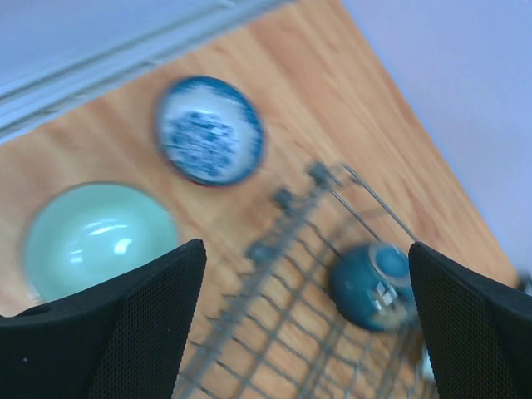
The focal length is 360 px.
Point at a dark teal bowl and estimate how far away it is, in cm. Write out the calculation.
Location: (370, 278)
Opposite edges: (363, 244), (378, 330)
Span in the image = √((378 - 363)² + (330 - 244)²) = 87 px
Real span ≈ 10.3 cm
Depth = focal length × real span / span in the image = 360 × 10.3 / 87 = 42.6 cm
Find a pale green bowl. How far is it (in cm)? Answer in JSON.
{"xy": [103, 229], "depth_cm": 32.1}
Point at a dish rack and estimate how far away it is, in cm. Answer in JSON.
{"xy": [282, 349], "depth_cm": 43.2}
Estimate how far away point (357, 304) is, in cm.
41.9
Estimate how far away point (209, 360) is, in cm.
38.4
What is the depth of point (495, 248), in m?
0.726
